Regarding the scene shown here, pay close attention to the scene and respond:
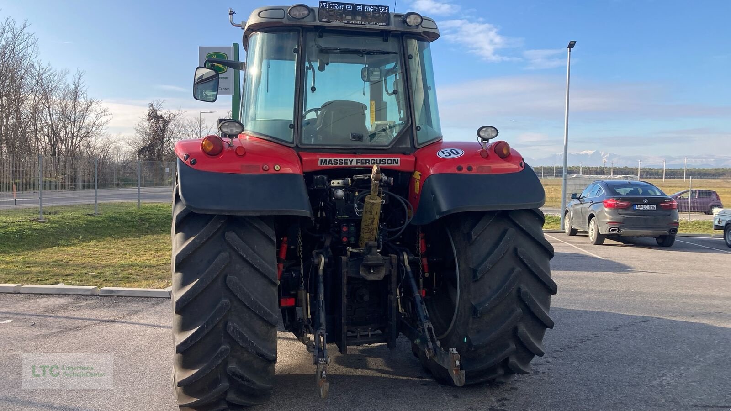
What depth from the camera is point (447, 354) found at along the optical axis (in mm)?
3338

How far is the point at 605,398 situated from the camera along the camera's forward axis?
374cm

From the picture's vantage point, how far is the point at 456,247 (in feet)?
12.0

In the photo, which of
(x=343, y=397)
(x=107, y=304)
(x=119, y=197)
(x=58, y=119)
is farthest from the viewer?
(x=58, y=119)

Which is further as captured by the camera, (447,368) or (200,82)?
(200,82)

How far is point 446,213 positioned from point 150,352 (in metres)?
3.06

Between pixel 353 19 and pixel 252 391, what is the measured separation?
2.75m

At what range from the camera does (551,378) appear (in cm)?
412

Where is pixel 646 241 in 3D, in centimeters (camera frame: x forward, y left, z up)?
(1472, -805, -103)

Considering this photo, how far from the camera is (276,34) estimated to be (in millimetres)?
3904

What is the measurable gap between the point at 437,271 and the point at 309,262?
1062 millimetres

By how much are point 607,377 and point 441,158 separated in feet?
7.47

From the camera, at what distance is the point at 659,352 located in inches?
191

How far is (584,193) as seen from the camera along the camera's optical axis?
49.3 feet

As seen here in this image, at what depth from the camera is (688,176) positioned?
6109cm

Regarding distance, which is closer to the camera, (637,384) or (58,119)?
(637,384)

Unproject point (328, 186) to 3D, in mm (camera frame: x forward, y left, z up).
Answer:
(3760, 269, 142)

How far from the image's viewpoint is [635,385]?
4.02m

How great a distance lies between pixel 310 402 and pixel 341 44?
2.68m

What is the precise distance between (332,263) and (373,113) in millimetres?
1238

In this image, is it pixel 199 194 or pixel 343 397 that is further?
pixel 343 397

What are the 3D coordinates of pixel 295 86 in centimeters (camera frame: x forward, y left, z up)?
(387, 53, 90)

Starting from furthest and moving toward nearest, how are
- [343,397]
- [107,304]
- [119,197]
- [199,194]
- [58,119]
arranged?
[58,119] > [119,197] > [107,304] > [343,397] > [199,194]
